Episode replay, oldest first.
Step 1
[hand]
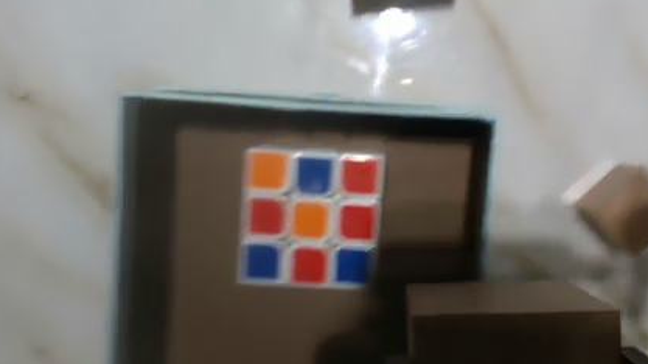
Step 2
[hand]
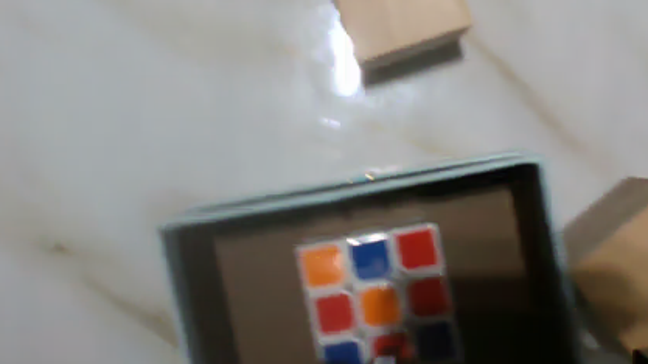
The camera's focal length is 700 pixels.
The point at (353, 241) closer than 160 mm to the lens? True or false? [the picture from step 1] False
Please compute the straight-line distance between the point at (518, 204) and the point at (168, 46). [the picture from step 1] Around 184 mm
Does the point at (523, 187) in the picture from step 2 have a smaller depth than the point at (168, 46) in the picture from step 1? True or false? True
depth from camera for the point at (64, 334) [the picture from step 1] Around 364 mm
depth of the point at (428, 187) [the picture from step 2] Around 325 mm
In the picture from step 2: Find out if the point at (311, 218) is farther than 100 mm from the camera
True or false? True
